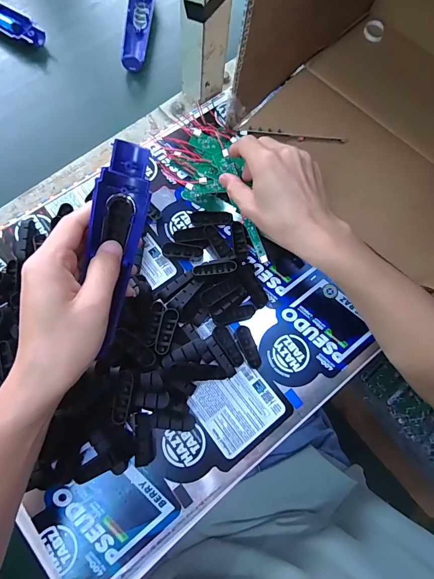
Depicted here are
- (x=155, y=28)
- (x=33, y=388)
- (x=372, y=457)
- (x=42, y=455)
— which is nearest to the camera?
(x=33, y=388)

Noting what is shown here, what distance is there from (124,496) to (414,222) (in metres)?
0.482

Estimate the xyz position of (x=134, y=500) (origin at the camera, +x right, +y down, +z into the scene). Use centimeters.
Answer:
(-8.0, 20.4, 33.0)

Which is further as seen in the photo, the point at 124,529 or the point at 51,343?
the point at 124,529

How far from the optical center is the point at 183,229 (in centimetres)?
41.0

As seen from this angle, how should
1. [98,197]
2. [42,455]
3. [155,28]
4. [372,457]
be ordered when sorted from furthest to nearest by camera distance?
[372,457]
[155,28]
[42,455]
[98,197]

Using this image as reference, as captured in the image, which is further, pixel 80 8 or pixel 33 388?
pixel 80 8

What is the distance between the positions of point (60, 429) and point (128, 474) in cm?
8.0

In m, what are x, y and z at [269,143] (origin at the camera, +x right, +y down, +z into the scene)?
(0.052, -0.145, 0.338)

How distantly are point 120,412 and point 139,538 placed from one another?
0.119 m

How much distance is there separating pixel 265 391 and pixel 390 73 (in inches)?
19.71

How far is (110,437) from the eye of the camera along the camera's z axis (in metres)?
0.331

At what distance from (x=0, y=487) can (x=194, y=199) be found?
0.331 metres

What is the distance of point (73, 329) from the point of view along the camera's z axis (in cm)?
22.5

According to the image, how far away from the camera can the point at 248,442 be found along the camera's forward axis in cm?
34.6

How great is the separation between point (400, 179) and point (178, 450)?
44.9 centimetres

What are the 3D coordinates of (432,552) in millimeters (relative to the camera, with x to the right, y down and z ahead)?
(189, 231, 298)

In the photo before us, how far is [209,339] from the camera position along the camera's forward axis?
359mm

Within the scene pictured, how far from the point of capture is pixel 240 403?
35.7cm

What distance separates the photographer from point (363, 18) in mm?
532

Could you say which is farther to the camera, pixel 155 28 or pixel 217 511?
pixel 155 28

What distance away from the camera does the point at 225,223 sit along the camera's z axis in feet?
1.348

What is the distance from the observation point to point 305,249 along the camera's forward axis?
319 millimetres
